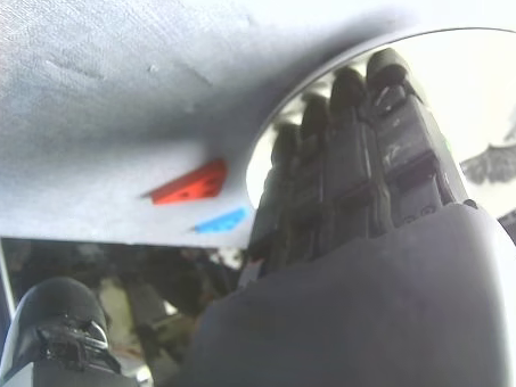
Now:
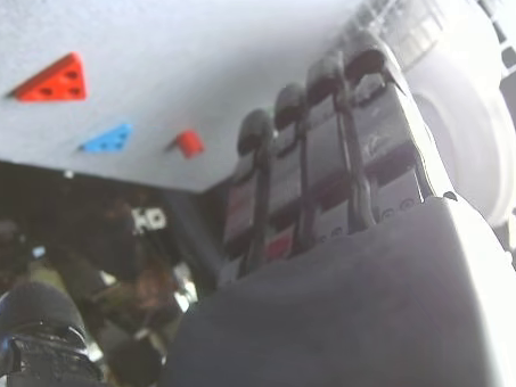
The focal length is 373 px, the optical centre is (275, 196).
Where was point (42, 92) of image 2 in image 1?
[180, 195]
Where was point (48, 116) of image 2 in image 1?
[174, 209]
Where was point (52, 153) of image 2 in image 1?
[166, 234]
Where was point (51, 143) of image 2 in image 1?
[168, 228]
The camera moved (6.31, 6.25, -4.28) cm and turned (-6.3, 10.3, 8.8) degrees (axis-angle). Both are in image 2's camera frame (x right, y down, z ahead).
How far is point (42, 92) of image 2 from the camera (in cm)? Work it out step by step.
Same point in image 1: (180, 195)
Lens distortion: small
Corrected for the turn = (180, 195) rotated by (6.3, -10.3, -8.8) degrees = (102, 173)
Disparity in y = 173 − 92 = 81 px
Pixels from centre = 173 − 196 = -23 px
Depth = (focal length × move down − pixels from centre × move ahead) / disparity = (373 × 6.25 − (-23) × (-4.28)) / 81 = (2331.25 − 98.44) / 81 = 2232.81 / 81 = 27.6 cm
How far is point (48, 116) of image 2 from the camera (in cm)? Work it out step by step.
Same point in image 1: (174, 209)
Lens distortion: small
Corrected for the turn = (174, 209) rotated by (6.3, -10.3, -8.8) degrees = (98, 189)
Disparity in y = 189 − 116 = 73 px
Pixels from centre = 189 − 196 = -7 px
Depth = (focal length × move down − pixels from centre × move ahead) / disparity = (373 × 6.25 − (-7) × (-4.28)) / 73 = (2331.25 − 29.96) / 73 = 2301.29 / 73 = 31.5 cm
